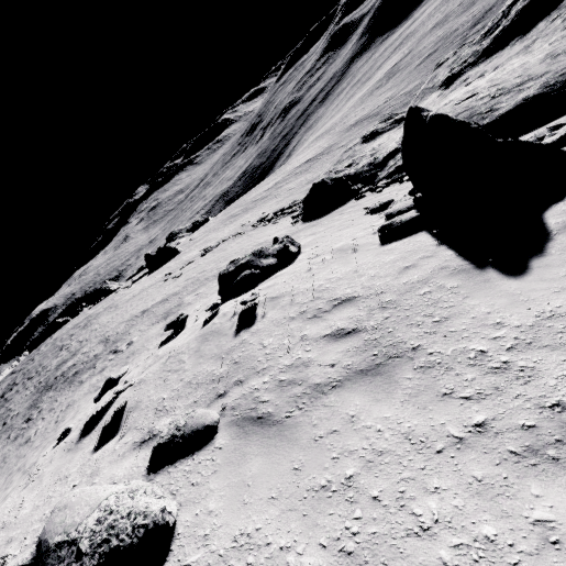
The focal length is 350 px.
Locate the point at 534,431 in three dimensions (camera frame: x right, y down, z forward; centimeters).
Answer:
(223, 133, 318)

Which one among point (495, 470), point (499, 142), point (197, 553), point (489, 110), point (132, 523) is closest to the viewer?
point (495, 470)

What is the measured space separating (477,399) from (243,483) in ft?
9.00

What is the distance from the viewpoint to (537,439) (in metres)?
3.10

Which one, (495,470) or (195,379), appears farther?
(195,379)

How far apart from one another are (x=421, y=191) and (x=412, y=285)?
17.2ft

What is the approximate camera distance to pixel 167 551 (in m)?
3.64

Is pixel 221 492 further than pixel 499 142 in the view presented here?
No

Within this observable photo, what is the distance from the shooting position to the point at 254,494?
380cm

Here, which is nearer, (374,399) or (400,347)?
(374,399)

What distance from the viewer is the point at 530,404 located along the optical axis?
342 centimetres

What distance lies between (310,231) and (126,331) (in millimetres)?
13352

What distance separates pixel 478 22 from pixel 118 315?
58184 mm

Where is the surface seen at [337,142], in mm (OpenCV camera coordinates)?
(7647, -19805, 51189)

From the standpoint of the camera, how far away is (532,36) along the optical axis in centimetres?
2596

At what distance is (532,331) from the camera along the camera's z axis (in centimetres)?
421

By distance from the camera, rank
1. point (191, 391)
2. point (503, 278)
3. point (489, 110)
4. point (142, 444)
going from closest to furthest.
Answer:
point (503, 278) < point (142, 444) < point (191, 391) < point (489, 110)

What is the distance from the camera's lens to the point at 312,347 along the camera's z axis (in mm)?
5818

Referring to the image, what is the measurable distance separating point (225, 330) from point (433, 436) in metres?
5.50

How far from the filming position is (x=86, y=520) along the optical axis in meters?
3.98

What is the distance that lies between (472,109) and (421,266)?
17779 mm

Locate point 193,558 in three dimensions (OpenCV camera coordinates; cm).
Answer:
(-91, 282, 343)

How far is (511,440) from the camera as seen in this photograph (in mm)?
3185
